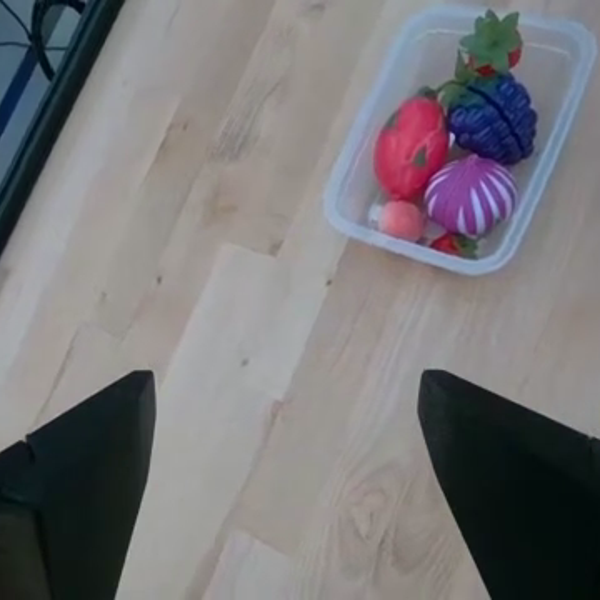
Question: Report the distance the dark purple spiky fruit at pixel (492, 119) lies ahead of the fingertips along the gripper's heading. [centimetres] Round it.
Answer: 25 cm.

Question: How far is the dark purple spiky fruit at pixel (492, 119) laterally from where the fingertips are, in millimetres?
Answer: 142 mm to the right, approximately.

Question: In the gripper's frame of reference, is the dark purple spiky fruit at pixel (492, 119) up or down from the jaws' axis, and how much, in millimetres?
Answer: Move the gripper 50 mm up.

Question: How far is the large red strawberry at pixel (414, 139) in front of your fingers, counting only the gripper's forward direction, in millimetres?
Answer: About 266 mm along the axis.

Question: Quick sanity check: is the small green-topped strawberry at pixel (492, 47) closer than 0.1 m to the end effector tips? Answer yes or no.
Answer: no

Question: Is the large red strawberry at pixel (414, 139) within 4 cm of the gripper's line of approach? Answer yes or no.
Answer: no

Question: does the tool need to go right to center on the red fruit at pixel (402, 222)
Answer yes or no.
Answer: yes

